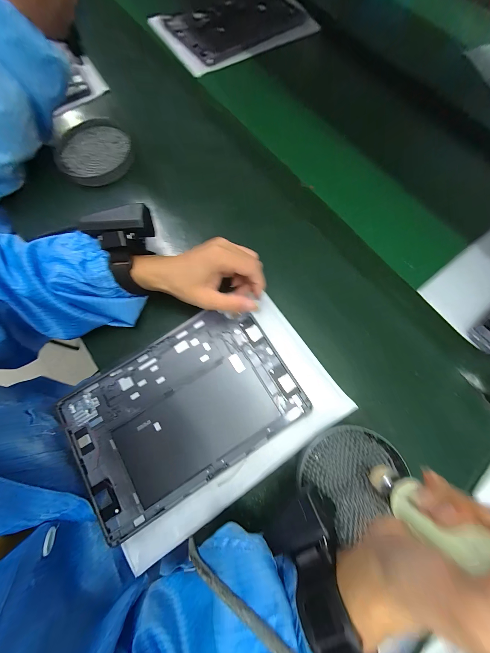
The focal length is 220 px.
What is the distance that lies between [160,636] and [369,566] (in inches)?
7.57

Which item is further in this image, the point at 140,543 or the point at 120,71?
the point at 120,71

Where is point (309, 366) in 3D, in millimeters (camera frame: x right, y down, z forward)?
(77, 48, 270)

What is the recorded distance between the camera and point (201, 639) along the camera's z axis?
0.188 metres

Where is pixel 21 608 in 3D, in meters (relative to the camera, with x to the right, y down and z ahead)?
(-0.163, 0.206, 0.164)

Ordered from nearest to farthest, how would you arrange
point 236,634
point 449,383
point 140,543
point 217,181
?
point 236,634, point 140,543, point 449,383, point 217,181

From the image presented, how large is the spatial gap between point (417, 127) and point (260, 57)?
1.615 ft

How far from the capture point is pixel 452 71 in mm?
517

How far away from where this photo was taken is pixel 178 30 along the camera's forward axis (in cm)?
48.0

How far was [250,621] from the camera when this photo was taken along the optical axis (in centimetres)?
14.5

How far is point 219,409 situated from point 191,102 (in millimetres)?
534

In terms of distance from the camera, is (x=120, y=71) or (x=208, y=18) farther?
(x=208, y=18)

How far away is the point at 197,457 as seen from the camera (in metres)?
0.252

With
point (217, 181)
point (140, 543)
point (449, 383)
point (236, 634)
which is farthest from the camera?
point (217, 181)

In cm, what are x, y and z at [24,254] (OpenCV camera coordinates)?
(-23.2, -7.6, 23.7)

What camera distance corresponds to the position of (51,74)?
0.946 ft

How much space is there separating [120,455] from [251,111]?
843 millimetres

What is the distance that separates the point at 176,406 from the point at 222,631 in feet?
0.594

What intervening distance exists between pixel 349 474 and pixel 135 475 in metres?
0.232

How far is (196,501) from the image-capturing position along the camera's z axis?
0.787 ft

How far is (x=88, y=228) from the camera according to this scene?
0.239 m

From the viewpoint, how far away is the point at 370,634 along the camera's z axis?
13.9 cm

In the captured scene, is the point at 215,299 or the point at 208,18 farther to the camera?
the point at 208,18
